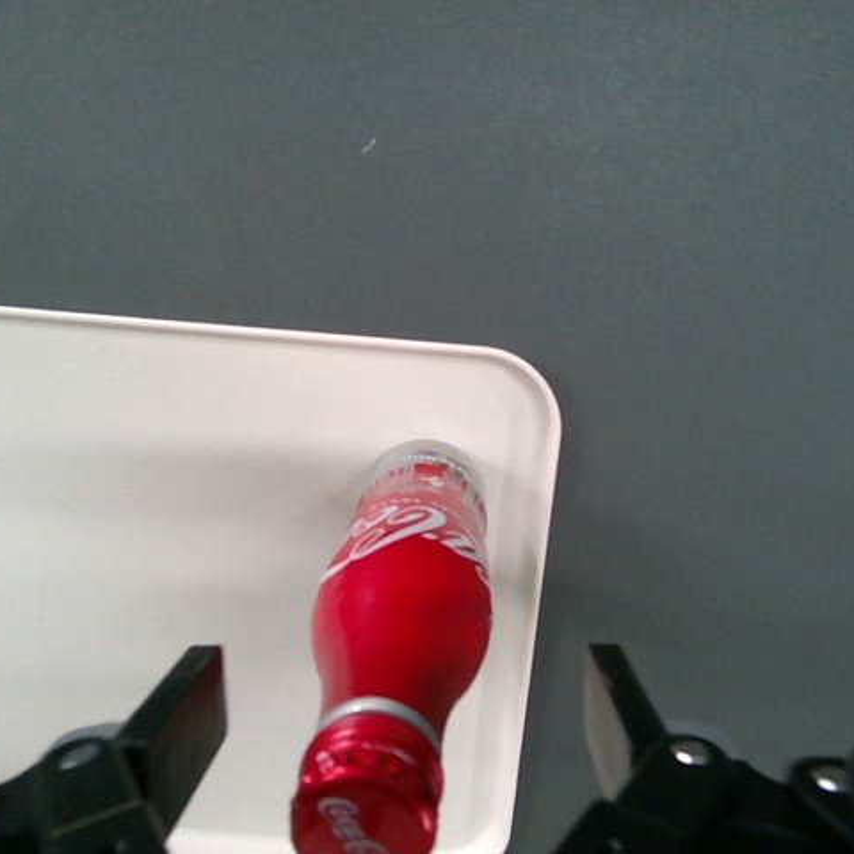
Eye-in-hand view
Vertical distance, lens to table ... 28.1 cm
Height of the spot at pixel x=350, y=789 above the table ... 18.0 cm
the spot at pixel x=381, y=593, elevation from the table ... 13.3 cm
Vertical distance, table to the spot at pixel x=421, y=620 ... 13.8 cm
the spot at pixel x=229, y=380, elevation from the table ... 0.0 cm
